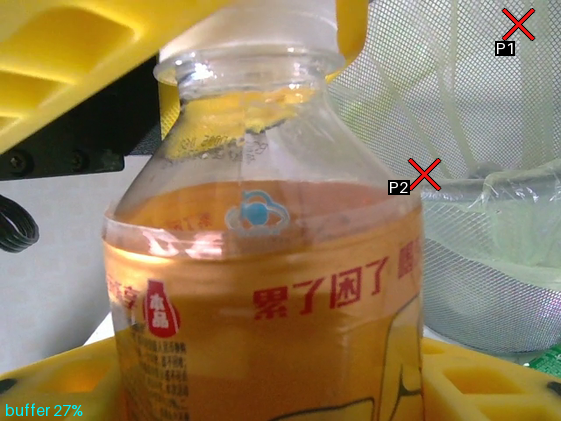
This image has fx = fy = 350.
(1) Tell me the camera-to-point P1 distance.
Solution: 11.5 in.
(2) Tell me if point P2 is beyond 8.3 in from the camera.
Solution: Yep.
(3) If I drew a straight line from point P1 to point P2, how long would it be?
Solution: 6.7 in.
